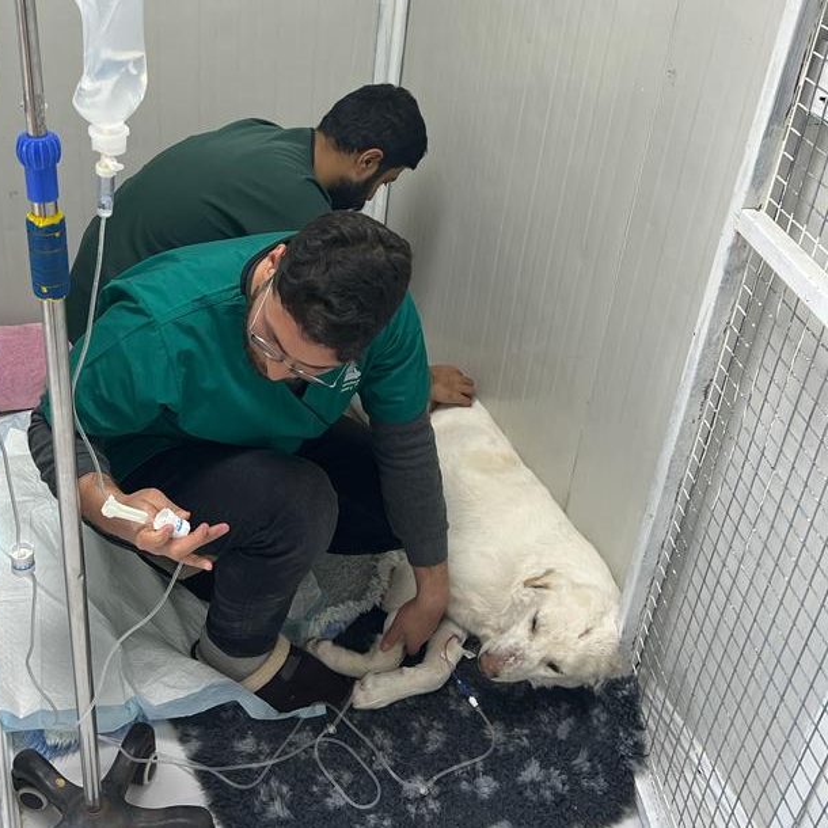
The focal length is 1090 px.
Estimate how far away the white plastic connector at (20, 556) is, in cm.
124.5
